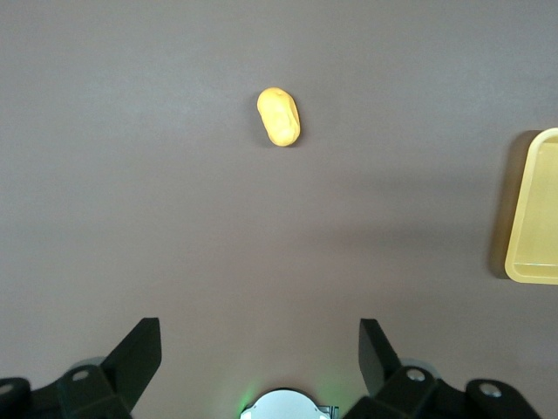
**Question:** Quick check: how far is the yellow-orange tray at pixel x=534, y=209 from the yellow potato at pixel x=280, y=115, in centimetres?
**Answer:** approx. 45.6 cm

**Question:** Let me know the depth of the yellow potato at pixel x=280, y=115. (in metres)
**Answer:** approx. 0.500 m

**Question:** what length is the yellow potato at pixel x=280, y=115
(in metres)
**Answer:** approx. 0.088 m

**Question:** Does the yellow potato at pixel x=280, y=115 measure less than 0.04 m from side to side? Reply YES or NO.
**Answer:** NO

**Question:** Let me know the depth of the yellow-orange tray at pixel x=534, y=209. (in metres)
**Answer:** approx. 0.566 m

